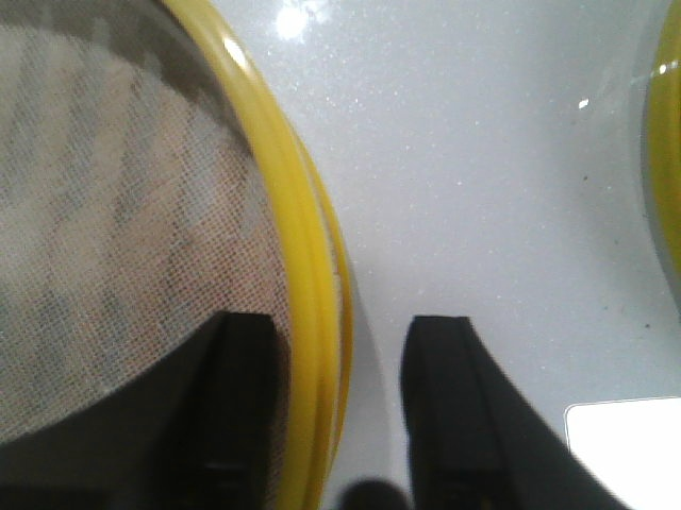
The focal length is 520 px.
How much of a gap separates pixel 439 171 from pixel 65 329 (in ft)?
0.375

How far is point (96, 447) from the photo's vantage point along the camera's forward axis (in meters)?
0.067

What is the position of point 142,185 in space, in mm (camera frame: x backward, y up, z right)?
(-139, 12, -53)

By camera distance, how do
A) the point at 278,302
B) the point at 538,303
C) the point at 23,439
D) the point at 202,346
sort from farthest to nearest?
the point at 538,303
the point at 278,302
the point at 202,346
the point at 23,439

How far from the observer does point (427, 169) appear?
0.161 metres

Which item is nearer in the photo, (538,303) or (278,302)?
(278,302)

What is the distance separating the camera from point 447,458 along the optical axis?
0.242 ft

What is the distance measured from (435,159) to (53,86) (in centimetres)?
10.9

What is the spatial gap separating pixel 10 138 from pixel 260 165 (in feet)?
0.283

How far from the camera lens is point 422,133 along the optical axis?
0.532ft

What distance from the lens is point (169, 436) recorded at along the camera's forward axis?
72 mm

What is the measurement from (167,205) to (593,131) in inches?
4.94

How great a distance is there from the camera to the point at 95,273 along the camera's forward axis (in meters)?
0.139

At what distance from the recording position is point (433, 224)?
15.9 centimetres

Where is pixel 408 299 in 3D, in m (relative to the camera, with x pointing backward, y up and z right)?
(-0.158, -0.021, 0.020)

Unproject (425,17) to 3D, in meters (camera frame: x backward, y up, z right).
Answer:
(-0.165, 0.067, 0.026)

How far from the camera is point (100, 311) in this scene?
0.138 metres

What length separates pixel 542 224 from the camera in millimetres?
157

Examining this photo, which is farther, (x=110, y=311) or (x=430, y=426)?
(x=110, y=311)

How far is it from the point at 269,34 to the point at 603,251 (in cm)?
12.3

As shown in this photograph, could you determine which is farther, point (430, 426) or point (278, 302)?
point (278, 302)

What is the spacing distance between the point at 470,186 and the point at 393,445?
0.081 metres

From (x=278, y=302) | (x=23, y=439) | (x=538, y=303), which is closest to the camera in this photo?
(x=23, y=439)
